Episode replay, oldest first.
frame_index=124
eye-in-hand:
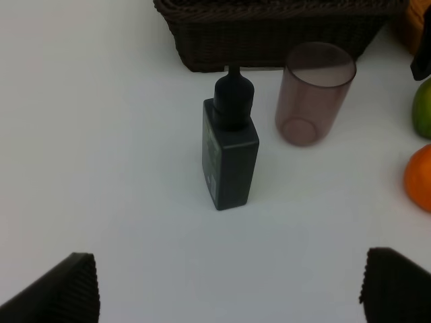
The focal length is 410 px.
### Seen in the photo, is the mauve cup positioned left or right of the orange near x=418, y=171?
Left

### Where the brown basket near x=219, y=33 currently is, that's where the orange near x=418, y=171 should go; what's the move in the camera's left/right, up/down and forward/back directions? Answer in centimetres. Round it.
Left by 19 centimetres; up by 15 centimetres; forward by 6 centimetres

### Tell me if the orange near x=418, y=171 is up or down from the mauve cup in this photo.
Down

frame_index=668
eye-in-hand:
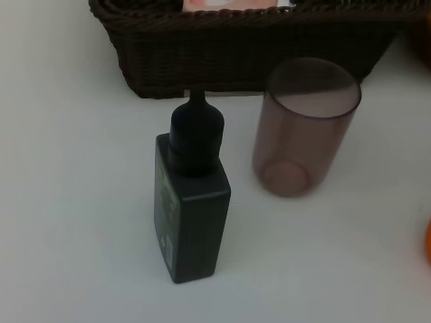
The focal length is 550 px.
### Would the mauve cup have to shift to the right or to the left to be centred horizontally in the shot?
Left

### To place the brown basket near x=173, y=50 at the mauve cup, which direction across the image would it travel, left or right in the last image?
Right

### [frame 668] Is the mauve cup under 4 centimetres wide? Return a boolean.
False

